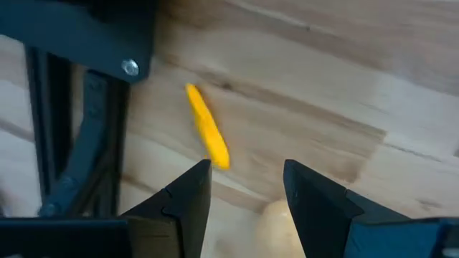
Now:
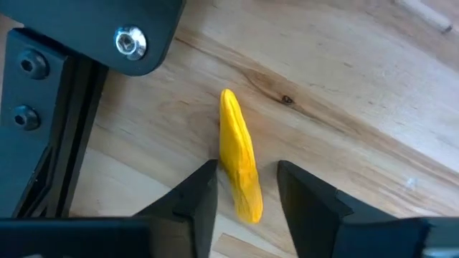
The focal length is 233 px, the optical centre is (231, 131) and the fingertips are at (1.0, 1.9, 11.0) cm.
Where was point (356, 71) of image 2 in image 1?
[265, 62]
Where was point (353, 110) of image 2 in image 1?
[269, 86]
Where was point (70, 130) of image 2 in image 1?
[114, 119]
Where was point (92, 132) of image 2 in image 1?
[128, 120]
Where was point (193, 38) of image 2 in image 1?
[168, 58]
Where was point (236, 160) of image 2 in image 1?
[206, 132]
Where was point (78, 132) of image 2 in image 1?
[119, 120]
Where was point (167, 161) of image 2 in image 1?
[172, 135]
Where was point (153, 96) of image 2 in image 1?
[154, 94]
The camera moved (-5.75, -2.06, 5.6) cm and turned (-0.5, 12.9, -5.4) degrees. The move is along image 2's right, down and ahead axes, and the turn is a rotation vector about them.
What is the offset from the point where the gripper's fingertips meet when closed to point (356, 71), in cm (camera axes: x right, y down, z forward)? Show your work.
Same point in image 1: (265, 62)
Lens distortion: small
Without the rotation = (265, 62) rotated by (0.5, -12.9, 5.4) degrees = (219, 62)
Disparity in x = 219 − 356 = -137 px
Pixels from centre = 219 − 231 = -12 px
Depth = (focal length × move right − pixels from centre × move ahead) ÷ disparity = (233 × (-5.75) − (-12) × 5.6) ÷ (-137) = (-1339.75 − (-67.2)) ÷ (-137) = -1272.55 ÷ (-137) = 9.3 cm
Right of the camera = (x − centre x) × depth ÷ focal length = (356 − 231) × 9.3 ÷ 233 = 5.0 cm
Down from the camera = (y − centre y) × depth ÷ focal length = (71 − 131) × 9.3 ÷ 233 = -2.4 cm
Offset = (right, down, depth) − fingertips = (5.0, -2.4, 9.3) − (1.0, 1.9, 11.0) = (4.0, -4.3, -1.7) cm
Between the fingers? no
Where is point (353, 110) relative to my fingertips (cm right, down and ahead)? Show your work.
Same point in image 1: (269, 86)
Lens distortion: small
Without the rotation = (269, 86) rotated by (0.5, -12.9, 5.4) degrees = (220, 86)
Disparity in x = 220 − 353 = -133 px
Pixels from centre = 220 − 231 = -11 px
Depth = (focal length × move right − pixels from centre × move ahead) ÷ disparity = (233 × (-5.75) − (-11) × 5.6) ÷ (-133) = (-1339.75 − (-61.6)) ÷ (-133) = -1278.15 ÷ (-133) = 9.6 cm
Right of the camera = (x − centre x) × depth ÷ focal length = (353 − 231) × 9.6 ÷ 233 = 5.0 cm
Down from the camera = (y − centre y) × depth ÷ focal length = (110 − 131) × 9.6 ÷ 233 = -0.9 cm
Offset = (right, down, depth) − fingertips = (5.0, -0.9, 9.6) − (1.0, 1.9, 11.0) = (4.0, -2.8, -1.4) cm
Between the fingers? no
